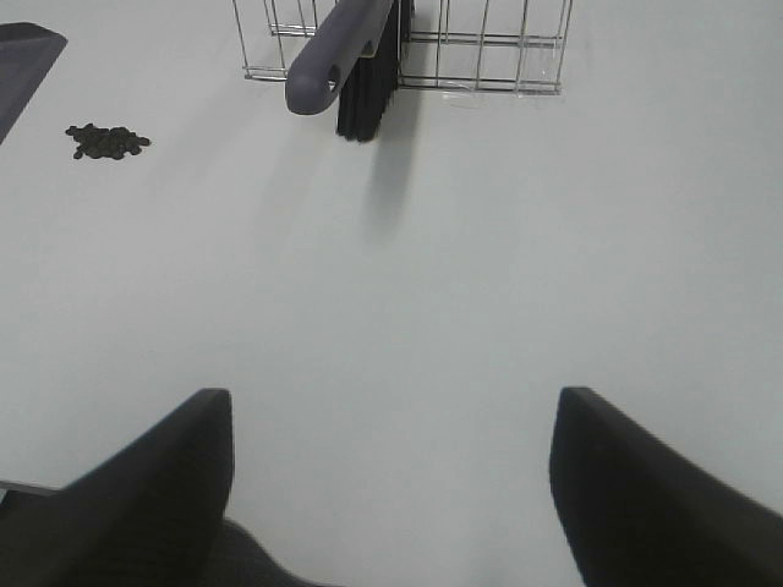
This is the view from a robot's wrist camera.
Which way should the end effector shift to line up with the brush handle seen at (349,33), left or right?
left
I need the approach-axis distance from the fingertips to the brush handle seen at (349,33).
0.328 m
